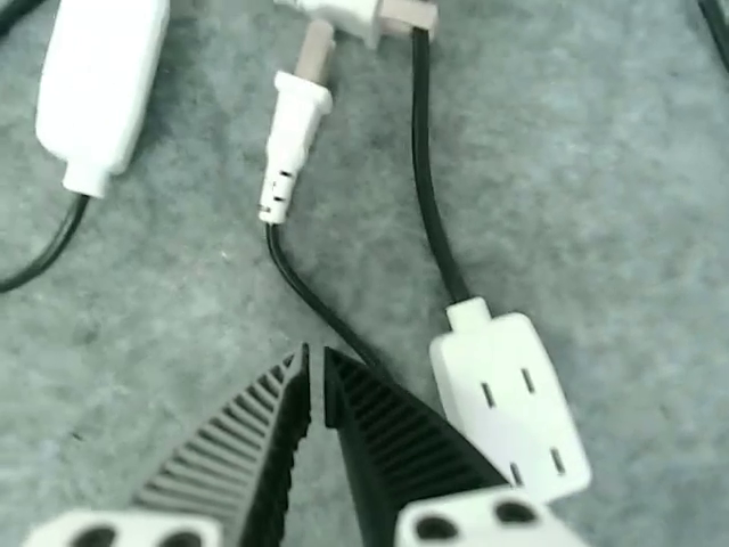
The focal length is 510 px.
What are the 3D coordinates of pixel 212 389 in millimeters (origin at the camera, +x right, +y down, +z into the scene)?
(-44, 33, 150)

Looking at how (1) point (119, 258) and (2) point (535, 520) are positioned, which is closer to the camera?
(2) point (535, 520)

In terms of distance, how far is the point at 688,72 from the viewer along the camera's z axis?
16.6cm

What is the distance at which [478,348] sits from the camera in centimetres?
14.2

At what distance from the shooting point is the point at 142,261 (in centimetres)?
14.7

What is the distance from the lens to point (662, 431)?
6.55 inches

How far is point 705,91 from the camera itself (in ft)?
0.547

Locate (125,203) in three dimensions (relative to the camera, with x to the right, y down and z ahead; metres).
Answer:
(-0.067, -0.020, 0.147)

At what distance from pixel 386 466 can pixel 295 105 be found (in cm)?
9.2

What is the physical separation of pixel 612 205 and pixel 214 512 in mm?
145

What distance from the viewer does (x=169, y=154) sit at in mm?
148

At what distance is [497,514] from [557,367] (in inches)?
3.83

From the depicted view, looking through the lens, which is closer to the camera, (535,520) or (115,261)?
(535,520)

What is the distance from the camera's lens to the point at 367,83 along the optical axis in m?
0.154

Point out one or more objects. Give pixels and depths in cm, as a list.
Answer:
- white two-prong plug (289,127): 13.6 cm
- white outlet socket (513,398): 13.9 cm

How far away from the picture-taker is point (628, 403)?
165 millimetres
